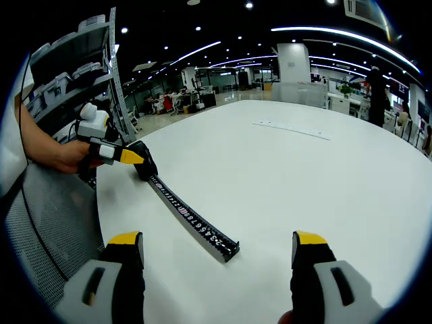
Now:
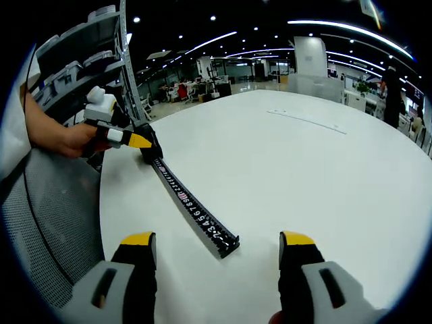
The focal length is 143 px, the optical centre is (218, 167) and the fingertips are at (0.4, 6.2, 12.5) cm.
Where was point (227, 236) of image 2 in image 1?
[228, 243]
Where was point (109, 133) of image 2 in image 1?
[101, 150]
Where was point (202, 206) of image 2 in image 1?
[202, 219]
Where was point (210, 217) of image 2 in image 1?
[211, 227]
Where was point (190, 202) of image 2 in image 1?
[191, 215]
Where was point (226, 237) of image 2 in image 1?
[227, 244]
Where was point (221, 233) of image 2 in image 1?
[222, 240]
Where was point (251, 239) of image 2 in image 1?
[251, 244]
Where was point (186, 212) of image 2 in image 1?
[188, 225]
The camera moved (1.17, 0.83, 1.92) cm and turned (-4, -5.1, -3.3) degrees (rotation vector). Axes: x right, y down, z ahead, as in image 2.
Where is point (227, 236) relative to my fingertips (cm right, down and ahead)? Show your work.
Same point in image 1: (228, 243)
Lens distortion: small
Corrected for the turn = (228, 243) rotated by (4, 5.1, 3.3) degrees = (236, 232)
Parallax in x = 236 - 227 = 9 px, too small to triangulate
Estimated depth ≈ 13.4 cm
Right of the camera ≈ 0.9 cm
Down from the camera ≈ 7.1 cm
From the fingertips = (right, down, depth) - fingertips = (0.9, 7.1, 13.4) - (0.4, 6.2, 12.5) = (0.5, 0.9, 0.9) cm
Between the fingers? maybe
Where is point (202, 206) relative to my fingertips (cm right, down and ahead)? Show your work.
Same point in image 1: (202, 219)
Lens distortion: small
Corrected for the turn = (202, 219) rotated by (4, 5.1, 3.3) degrees = (212, 207)
Parallax in x = 212 - 202 = 10 px
Pixels from centre = 212 - 218 = -6 px
Depth = (focal length × move right - pixels from centre × move ahead) / parallax = (143 × 1.17 - (-6) × 1.92) / 10 = (167.31 - (-11.52)) / 10 = 178.83 / 10 = 17.9 cm
Right of the camera ≈ -2.1 cm
Down from the camera ≈ 5.1 cm
From the fingertips = (right, down, depth) - fingertips = (-2.1, 5.1, 17.9) - (0.4, 6.2, 12.5) = (-2.5, -1.1, 5.4) cm
Between the fingers? no
